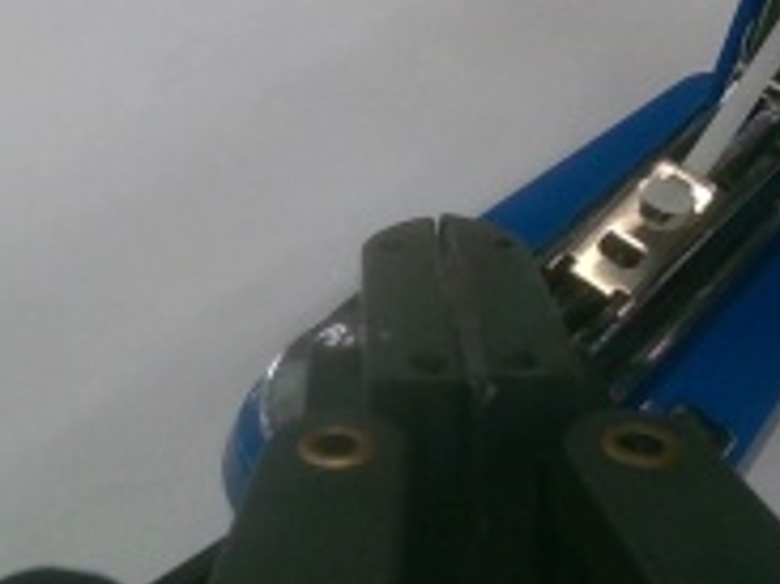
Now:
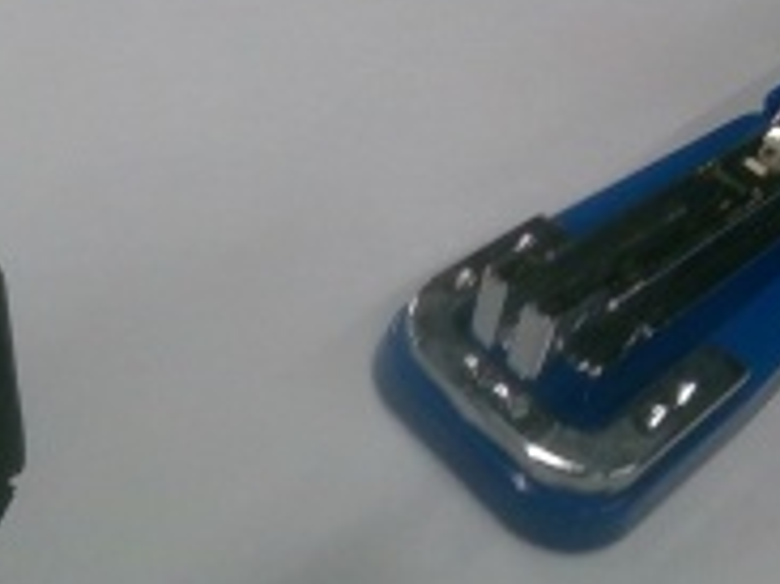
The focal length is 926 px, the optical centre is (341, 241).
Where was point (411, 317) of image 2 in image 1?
[265, 398]
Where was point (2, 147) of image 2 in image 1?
out of view
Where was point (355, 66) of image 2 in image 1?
[203, 46]
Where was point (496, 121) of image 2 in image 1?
[383, 105]
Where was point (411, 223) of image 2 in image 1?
[275, 251]
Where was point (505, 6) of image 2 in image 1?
out of view
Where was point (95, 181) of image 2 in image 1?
out of view
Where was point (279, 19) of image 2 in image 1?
out of view
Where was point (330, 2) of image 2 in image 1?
out of view
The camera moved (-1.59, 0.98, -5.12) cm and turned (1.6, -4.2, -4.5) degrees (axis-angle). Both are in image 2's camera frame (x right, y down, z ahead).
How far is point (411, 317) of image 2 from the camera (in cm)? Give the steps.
In image 1: (265, 398)
Lens distortion: small
Without the rotation = (265, 398) rotated by (-1.6, 4.2, 4.5) degrees = (320, 420)
Shift in y = 420 - 317 = 103 px
Pixels from centre = 420 - 241 = 179 px
Depth = (focal length * move down - pixels from centre * move ahead) / shift = (926 * 0.98 - 179 * (-5.12)) / 103 = (907.48 - (-916.48)) / 103 = 1823.96 / 103 = 17.7 cm
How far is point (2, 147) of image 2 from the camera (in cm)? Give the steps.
In image 1: out of view, so can't triangulate
Depth by eye ~ 22.1 cm
